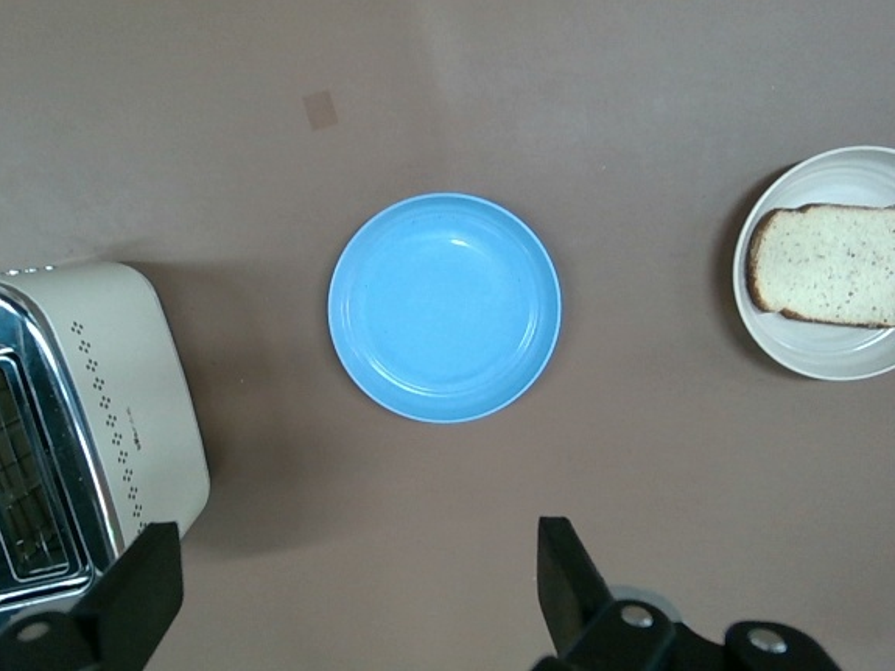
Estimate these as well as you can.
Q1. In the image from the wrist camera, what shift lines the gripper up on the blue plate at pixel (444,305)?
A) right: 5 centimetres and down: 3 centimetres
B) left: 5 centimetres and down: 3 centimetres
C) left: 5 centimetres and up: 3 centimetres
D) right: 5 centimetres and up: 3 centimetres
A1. D)

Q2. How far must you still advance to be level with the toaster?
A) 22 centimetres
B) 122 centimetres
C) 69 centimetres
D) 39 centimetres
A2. A)

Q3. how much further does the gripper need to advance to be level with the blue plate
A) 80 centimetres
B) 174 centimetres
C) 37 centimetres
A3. C)

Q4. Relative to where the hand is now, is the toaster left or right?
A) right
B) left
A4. B)

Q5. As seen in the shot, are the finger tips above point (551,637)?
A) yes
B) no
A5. A)

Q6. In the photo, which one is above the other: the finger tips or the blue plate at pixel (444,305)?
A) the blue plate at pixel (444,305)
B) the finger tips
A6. A)

